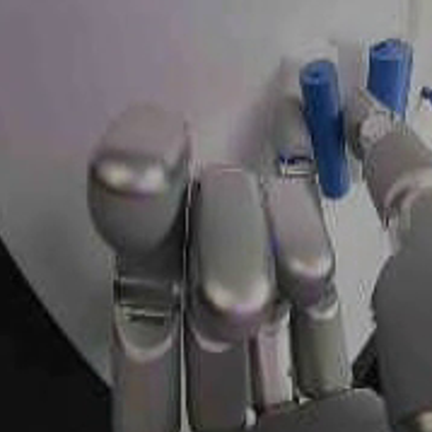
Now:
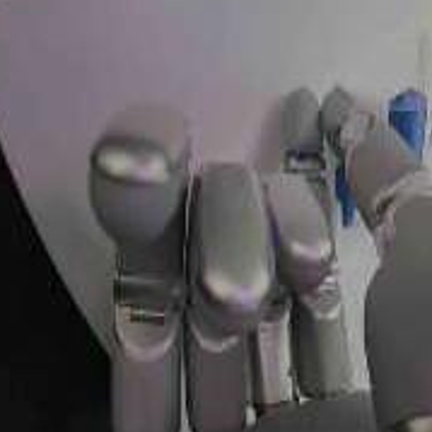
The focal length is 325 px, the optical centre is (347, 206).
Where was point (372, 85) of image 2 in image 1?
[356, 31]
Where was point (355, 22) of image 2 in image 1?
out of view
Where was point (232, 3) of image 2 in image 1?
out of view
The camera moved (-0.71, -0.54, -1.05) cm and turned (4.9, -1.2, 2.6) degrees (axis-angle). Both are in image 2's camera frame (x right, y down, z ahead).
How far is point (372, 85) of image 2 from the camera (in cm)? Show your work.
In image 1: (356, 31)
Lens distortion: too large to triangulate
Depth by eye ≈ 17.6 cm
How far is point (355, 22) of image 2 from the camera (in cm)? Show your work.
In image 1: out of view, so can't triangulate
Depth by eye ≈ 15.1 cm
